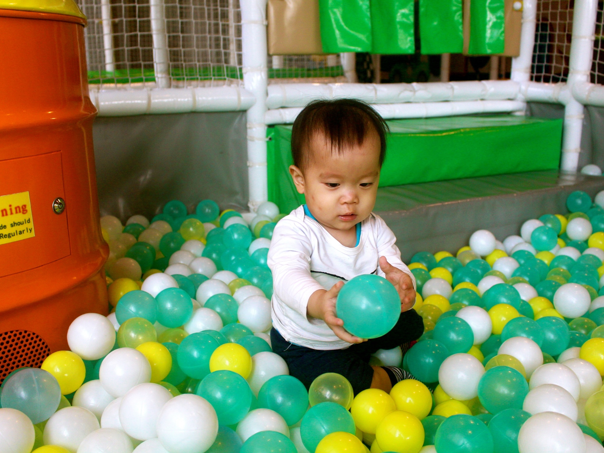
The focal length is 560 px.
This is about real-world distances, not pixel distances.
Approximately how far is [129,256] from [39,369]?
0.75 m

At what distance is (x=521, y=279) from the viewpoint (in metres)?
1.78

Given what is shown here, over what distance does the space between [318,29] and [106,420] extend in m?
1.85

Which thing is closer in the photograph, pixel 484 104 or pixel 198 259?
pixel 198 259

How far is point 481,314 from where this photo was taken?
146 centimetres

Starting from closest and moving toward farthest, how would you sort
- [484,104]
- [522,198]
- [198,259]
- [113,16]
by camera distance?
[198,259] → [522,198] → [484,104] → [113,16]

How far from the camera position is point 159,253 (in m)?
2.08

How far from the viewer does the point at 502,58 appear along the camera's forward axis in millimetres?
5909

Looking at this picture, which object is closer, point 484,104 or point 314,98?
point 314,98

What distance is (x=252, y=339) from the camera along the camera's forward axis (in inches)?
52.7

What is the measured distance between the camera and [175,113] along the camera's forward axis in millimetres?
2327

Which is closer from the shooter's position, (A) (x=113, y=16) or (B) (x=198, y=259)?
(B) (x=198, y=259)

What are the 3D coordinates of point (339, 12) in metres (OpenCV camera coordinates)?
(0.16, -0.90, 2.35)

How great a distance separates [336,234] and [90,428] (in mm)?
634

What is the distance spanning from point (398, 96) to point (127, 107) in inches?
48.6

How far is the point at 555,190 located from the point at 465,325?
126 centimetres

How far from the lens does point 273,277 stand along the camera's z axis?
4.13ft

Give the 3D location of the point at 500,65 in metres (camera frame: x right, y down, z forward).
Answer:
(2.24, -1.82, 6.31)

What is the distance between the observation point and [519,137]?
254cm

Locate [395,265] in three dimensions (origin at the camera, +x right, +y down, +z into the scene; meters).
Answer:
(0.21, 0.09, 1.26)

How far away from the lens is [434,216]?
2061 millimetres

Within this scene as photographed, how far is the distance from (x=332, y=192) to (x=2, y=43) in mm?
717

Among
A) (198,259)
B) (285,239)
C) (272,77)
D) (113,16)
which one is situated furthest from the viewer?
(113,16)
